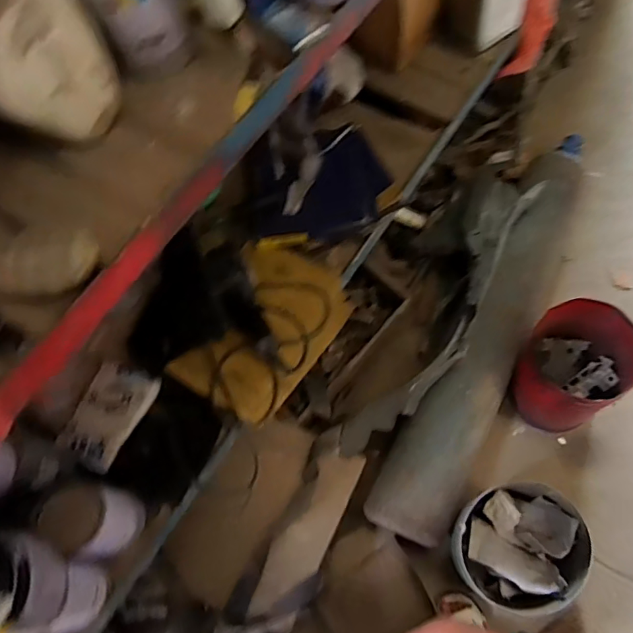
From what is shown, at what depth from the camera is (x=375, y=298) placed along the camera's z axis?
1303 mm

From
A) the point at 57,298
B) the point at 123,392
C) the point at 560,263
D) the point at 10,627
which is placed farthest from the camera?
the point at 560,263

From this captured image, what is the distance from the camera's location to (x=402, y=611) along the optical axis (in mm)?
1164

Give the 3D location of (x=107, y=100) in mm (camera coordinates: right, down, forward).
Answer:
(-204, -216, 580)

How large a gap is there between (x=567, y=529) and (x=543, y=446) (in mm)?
325

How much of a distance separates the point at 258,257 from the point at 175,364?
0.26 m

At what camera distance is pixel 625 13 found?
1.77m

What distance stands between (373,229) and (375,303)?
0.961 feet

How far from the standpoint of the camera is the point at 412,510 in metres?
1.08

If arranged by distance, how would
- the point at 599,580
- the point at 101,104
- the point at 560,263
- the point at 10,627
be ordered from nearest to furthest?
1. the point at 101,104
2. the point at 10,627
3. the point at 599,580
4. the point at 560,263

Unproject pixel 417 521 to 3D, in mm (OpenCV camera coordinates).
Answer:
(228, 463, 1073)

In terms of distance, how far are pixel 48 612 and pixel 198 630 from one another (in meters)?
0.48

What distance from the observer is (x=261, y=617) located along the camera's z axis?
1052 mm

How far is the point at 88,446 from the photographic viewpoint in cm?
95.8

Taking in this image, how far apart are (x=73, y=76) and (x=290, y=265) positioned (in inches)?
20.97

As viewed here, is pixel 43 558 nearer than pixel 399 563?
Yes

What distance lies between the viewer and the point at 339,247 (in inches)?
40.78

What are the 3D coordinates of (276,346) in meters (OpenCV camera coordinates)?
(-0.062, 0.056, 0.905)

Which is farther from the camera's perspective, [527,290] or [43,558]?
[527,290]

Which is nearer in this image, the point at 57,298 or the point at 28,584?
the point at 57,298

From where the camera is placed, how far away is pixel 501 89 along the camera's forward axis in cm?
153.4

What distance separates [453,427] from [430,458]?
0.295ft

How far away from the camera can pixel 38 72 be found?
0.54 meters
